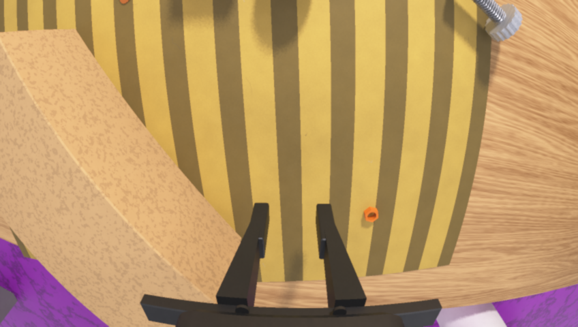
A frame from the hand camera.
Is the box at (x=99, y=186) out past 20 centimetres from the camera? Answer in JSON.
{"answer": false}
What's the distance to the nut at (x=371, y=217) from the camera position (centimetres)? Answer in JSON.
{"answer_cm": 20.9}
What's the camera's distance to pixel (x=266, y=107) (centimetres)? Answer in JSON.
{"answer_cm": 18.0}
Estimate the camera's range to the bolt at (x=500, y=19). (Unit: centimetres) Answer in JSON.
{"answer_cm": 13.8}
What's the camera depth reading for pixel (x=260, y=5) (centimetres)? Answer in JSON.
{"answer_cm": 15.6}
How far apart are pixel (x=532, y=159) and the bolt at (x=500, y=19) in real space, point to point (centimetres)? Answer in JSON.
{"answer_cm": 13.3}
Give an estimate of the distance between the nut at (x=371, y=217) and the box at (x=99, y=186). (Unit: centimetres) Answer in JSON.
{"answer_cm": 17.9}
